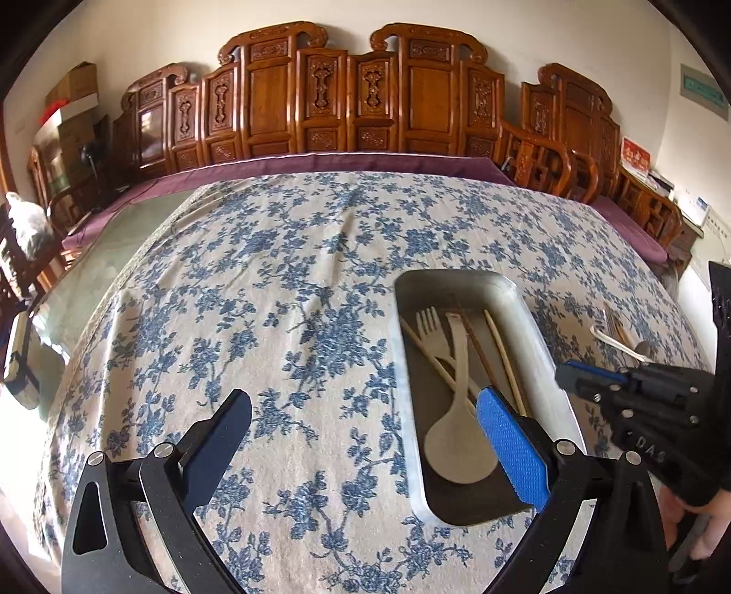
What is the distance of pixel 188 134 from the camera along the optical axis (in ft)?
3.207

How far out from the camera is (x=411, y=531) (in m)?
0.149

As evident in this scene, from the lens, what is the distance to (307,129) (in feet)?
3.334

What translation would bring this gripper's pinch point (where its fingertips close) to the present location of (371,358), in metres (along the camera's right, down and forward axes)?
(0.006, 0.008, 0.120)

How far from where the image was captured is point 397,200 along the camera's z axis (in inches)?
18.38

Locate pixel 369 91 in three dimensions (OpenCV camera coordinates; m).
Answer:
(0.019, -0.930, 0.921)

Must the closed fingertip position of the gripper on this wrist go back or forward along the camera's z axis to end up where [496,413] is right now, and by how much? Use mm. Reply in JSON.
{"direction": "back", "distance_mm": 38}

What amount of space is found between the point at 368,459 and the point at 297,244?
289 mm

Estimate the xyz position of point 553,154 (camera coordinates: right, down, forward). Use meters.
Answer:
(0.611, -0.507, 0.653)

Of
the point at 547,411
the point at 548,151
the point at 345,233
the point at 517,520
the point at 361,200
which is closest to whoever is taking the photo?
the point at 517,520

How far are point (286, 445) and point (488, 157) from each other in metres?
1.336

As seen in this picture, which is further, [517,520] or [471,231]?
[471,231]

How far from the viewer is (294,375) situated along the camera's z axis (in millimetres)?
234

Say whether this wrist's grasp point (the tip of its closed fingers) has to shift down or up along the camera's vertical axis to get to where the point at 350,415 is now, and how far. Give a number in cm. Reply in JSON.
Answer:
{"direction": "down", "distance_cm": 4.8}

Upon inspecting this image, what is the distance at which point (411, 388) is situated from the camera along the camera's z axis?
227 mm

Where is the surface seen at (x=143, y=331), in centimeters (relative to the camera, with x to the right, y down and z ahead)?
(-26.7, 2.5, 26.2)

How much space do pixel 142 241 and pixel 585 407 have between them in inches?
28.38

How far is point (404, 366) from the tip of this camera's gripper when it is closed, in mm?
59

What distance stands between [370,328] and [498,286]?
5.29 inches

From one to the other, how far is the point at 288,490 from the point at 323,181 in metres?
0.541

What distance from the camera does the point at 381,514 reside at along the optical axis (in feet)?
0.522

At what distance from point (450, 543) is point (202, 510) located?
0.608 feet

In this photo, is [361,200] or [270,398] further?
[361,200]

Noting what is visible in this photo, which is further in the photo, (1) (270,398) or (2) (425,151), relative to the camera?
(2) (425,151)

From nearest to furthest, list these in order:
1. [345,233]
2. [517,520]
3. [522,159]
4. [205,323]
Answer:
1. [517,520]
2. [205,323]
3. [345,233]
4. [522,159]

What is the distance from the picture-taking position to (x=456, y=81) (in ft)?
2.836

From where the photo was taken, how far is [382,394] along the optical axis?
0.742 ft
